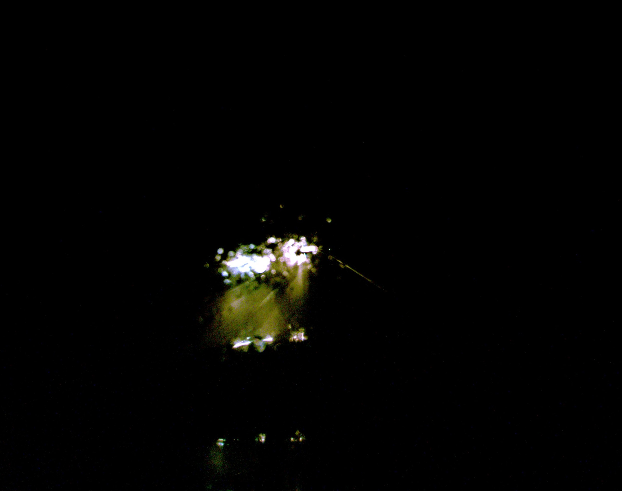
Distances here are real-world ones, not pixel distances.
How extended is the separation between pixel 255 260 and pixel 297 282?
11.0 ft

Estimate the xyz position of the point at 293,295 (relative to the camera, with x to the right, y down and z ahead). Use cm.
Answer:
(-68, 156, 726)

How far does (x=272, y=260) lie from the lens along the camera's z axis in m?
12.3

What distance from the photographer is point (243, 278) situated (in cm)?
1169

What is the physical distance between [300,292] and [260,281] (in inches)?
191

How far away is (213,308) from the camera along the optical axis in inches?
230

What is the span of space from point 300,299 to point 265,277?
209 inches

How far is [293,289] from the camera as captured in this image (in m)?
8.13

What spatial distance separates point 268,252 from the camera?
12.1 m

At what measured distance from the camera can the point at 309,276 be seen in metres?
11.9

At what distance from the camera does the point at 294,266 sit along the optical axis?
17800mm

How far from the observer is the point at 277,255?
1210 cm

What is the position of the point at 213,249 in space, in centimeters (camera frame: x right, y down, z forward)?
(-1838, 104, 4221)

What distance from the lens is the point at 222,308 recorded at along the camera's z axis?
584 centimetres

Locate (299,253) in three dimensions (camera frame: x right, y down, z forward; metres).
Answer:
(-2.68, 1.59, 40.07)

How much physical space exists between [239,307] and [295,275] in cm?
602

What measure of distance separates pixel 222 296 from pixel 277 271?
5.06 m

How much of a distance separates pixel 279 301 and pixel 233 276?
6039 mm
